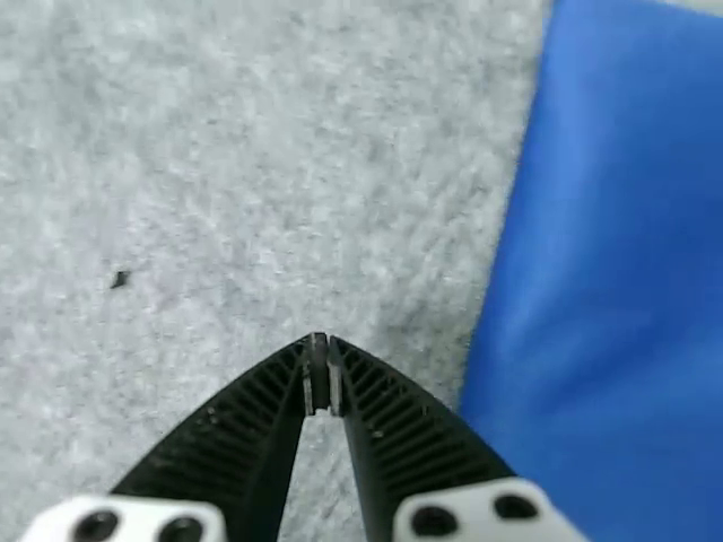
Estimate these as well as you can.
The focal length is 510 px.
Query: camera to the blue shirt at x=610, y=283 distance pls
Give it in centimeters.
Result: 14.2 centimeters
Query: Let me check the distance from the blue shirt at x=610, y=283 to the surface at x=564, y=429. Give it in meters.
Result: 0.043 meters
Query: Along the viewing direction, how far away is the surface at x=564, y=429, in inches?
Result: 5.7 inches
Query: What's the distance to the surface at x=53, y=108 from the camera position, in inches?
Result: 5.8 inches
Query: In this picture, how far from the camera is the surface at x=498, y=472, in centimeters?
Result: 8.3 centimeters
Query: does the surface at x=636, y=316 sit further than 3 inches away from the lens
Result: yes
